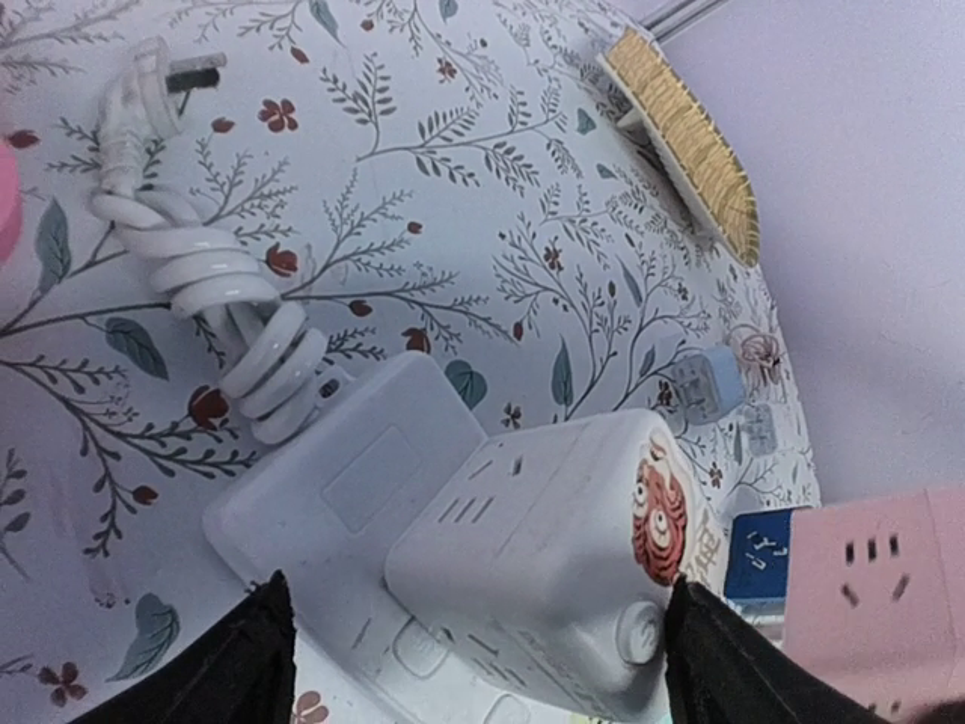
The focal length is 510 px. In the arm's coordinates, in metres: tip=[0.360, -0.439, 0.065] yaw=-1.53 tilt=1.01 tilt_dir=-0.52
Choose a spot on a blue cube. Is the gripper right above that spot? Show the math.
Blue cube: at (756, 584)
Going straight down, the gripper lands at: (479, 615)
Gap right in the image ≈ 0.258 m
Gap up in the image ≈ -0.026 m, ignoring height (the point only appears above the landing spot because of the viewpoint)
Image right, in the arm's axes = (cos(yaw), sin(yaw)) = (cos(-1.53), sin(-1.53)) = (0.041, -0.999)
Image up, in the arm's axes = (-sin(yaw), cos(yaw)) = (0.999, 0.041)
Move = gap right · image right + gap up · image up = 0.258 · (0.041, -0.999) + (-0.026) · (0.999, 0.041) = (-0.015, -0.259) m
Goal = tip + move = (0.360, -0.439) + (-0.015, -0.259) = (0.345, -0.698) m
Distance to move = √((-0.015)² + (-0.259)²) = 0.259 m
Lined up (within 0.02 m)? 0.259 ≥ 0.02, so no
